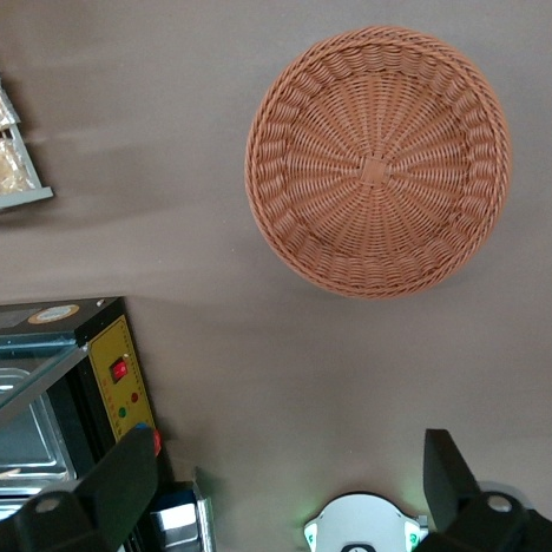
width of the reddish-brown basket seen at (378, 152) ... 11.3 in
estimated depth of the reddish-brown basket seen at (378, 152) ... 21.3 in
